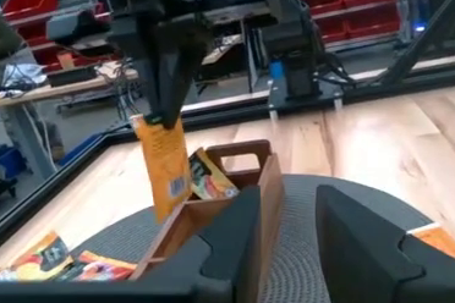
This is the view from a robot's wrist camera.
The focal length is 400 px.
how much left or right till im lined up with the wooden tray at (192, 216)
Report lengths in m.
0.064 to the left

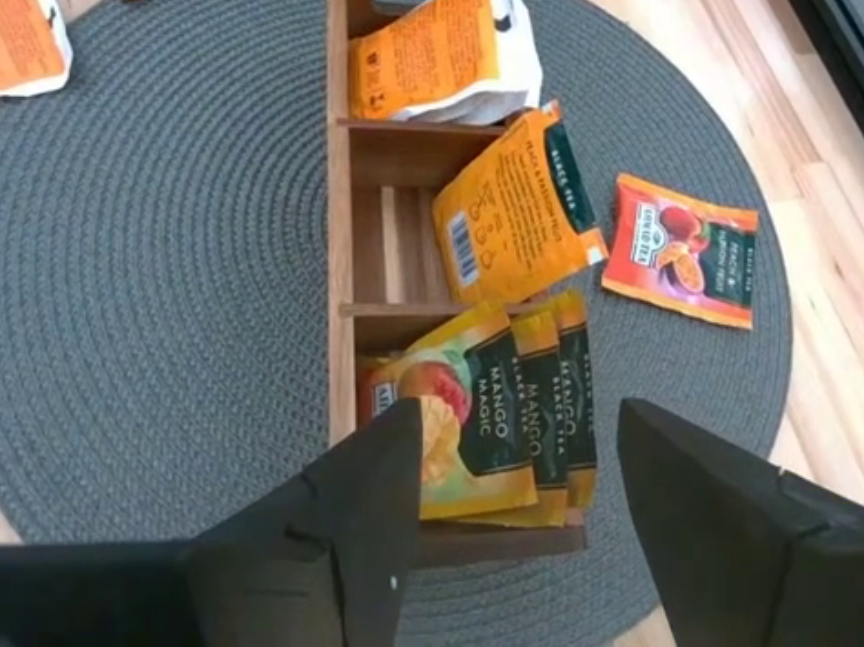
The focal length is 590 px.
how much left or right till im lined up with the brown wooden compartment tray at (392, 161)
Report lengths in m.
0.043 to the left

